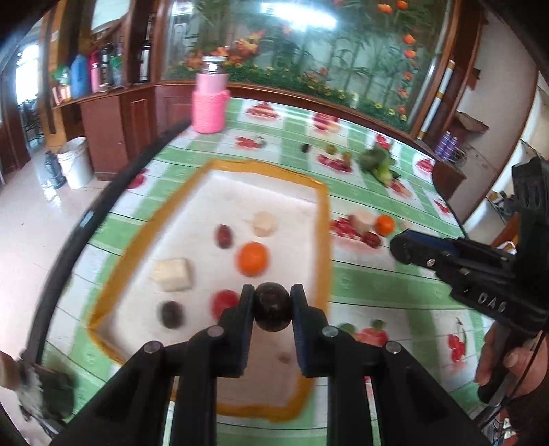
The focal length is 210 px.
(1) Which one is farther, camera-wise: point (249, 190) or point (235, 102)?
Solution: Point (235, 102).
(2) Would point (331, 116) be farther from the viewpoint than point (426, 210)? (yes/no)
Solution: Yes.
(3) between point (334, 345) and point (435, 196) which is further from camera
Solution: Point (435, 196).
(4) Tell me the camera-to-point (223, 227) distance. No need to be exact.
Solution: About 0.24 metres.
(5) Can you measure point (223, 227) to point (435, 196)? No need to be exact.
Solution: About 0.65 metres.
